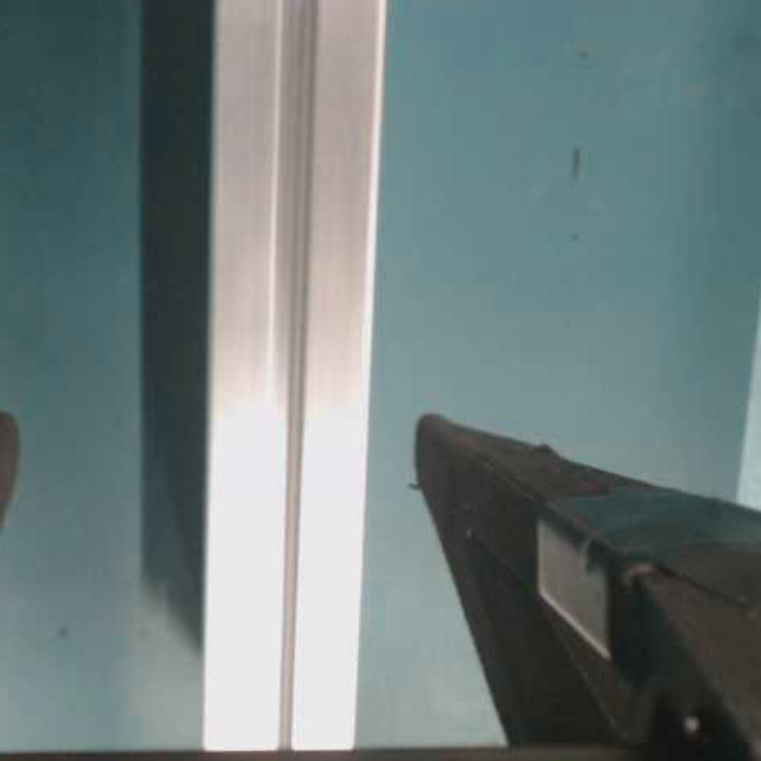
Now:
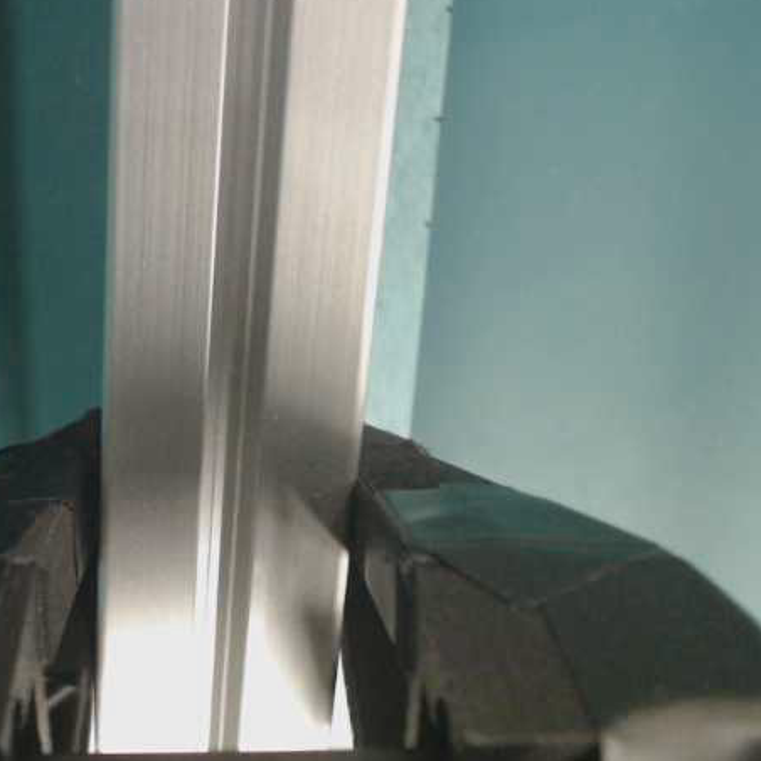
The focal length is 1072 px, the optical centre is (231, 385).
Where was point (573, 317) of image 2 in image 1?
out of view
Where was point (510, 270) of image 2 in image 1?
out of view
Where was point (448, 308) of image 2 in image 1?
out of view
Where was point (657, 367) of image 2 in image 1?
out of view
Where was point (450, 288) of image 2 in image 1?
out of view
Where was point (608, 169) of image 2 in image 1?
out of view
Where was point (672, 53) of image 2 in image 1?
out of view
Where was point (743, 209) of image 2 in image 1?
out of view
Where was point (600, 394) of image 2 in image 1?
out of view
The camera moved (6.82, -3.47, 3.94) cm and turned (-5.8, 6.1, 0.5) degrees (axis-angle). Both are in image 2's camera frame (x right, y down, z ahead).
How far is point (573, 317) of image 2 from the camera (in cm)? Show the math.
Match in image 1: out of view, so can't triangulate
Depth ≈ 18.7 cm
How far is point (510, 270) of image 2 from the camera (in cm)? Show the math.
Match in image 1: out of view, so can't triangulate
Depth ≈ 18.5 cm
